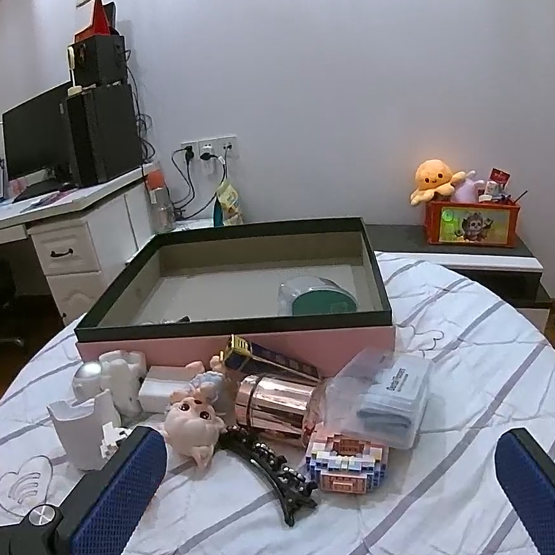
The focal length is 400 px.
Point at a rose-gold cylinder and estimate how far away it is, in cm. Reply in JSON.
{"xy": [277, 405], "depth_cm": 25.4}
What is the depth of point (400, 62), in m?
1.199
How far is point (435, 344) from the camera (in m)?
0.351
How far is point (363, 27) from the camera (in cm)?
113.5
